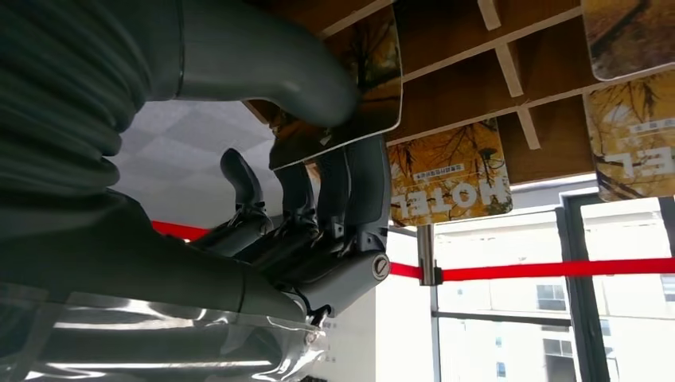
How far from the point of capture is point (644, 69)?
7.4 cm
